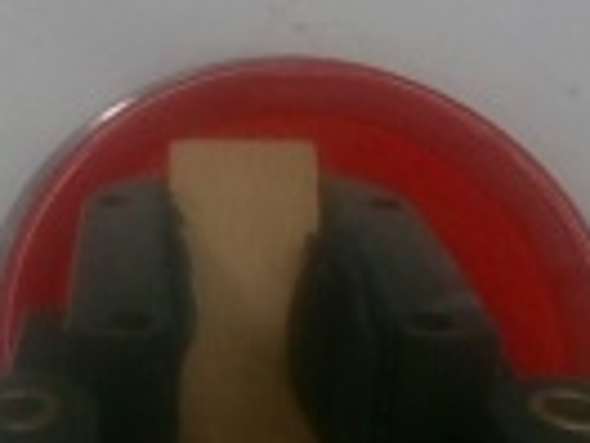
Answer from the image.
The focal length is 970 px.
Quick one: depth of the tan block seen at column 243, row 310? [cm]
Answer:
roughly 9.8 centimetres
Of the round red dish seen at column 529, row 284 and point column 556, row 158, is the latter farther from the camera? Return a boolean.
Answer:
true
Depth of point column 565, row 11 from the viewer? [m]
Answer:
roughly 0.161 metres
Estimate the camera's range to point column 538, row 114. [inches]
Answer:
roughly 6.0 inches
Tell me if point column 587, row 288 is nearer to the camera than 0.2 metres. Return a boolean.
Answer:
true
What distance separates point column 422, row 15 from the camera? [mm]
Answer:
roughly 156 millimetres
